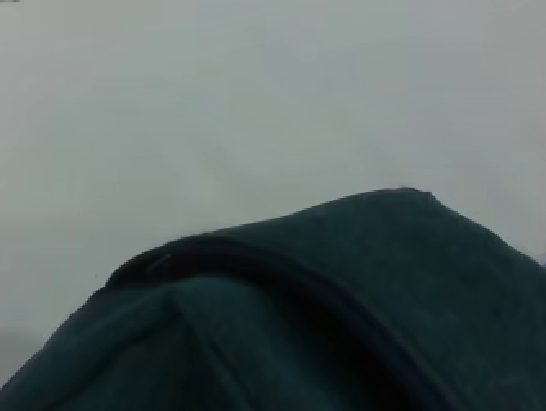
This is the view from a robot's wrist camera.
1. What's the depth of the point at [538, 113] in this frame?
about 23.3in
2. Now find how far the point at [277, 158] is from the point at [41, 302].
about 5.8in
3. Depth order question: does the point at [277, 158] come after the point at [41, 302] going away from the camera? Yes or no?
yes
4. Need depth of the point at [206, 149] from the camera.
about 17.8in
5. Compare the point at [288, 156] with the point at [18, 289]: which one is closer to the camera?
the point at [18, 289]
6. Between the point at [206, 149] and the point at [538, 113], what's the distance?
about 9.0in
